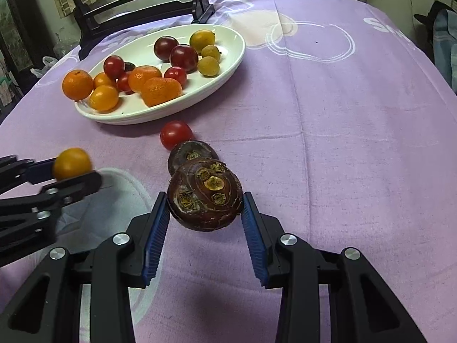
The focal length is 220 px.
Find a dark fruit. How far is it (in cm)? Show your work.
Pixel: (203, 191)
Edges: (168, 200), (241, 189)
Span in pixels = √((241 - 168)² + (200 - 189)²) = 74 px
Actual span ≈ 3.9 cm
Distance = focal length · actual span / span in pixels = 220 · 3.9 / 74 = 11.6 cm
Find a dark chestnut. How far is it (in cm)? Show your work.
Pixel: (185, 151)
Edges: (167, 162), (210, 146)
Span in pixels = √((210 - 167)² + (162 - 146)²) = 46 px
Actual span ≈ 3.8 cm
Distance = focal length · actual span / span in pixels = 220 · 3.8 / 46 = 18.2 cm
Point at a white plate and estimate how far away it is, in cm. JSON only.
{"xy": [142, 54], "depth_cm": 36.8}
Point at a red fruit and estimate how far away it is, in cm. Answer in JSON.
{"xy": [177, 73], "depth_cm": 25.1}
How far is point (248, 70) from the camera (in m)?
0.276
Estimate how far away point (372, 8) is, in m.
0.348
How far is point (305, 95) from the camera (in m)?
0.221
